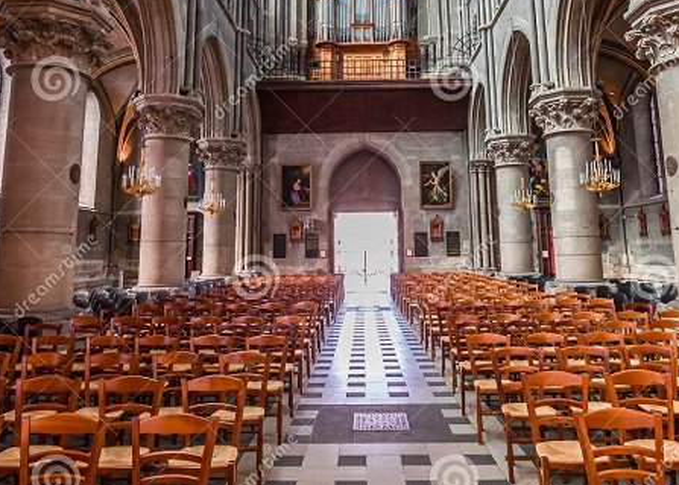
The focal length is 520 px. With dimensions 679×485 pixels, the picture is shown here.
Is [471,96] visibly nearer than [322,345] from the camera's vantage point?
No

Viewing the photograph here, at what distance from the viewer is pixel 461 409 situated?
633 centimetres

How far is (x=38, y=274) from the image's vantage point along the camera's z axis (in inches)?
313

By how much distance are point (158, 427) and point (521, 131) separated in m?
16.6

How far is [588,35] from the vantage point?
12.5 m

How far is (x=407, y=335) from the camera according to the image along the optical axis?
39.8 ft

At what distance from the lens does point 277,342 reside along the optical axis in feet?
19.1

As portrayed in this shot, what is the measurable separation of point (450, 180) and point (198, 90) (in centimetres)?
1397

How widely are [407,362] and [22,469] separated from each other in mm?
6797

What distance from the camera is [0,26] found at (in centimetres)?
779

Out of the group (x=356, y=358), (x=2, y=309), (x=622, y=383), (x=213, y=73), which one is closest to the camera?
(x=622, y=383)

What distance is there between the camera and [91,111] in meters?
22.9

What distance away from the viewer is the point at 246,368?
5948mm

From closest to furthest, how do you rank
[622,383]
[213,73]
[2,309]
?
[622,383]
[2,309]
[213,73]

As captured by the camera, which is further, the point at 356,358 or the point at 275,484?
the point at 356,358

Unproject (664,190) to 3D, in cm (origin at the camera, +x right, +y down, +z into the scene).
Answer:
(1273, -204, 1994)

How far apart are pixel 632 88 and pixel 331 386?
71.6ft

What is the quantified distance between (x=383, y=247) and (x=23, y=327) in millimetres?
22030

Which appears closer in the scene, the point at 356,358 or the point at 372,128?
the point at 356,358

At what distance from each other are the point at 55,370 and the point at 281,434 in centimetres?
236

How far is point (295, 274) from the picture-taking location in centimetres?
2296

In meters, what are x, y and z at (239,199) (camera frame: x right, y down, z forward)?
(-4.31, -1.89, 22.63)

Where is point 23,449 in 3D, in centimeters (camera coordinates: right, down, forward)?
(-173, 112, 304)
